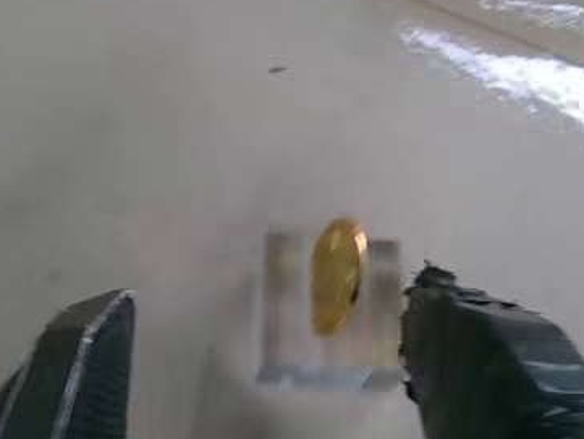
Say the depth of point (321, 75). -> roughly 18.2 cm
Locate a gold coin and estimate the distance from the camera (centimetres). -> (340, 276), 11.8 cm
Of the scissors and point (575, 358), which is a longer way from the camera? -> I can't spot any scissors.
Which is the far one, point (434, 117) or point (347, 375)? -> point (434, 117)
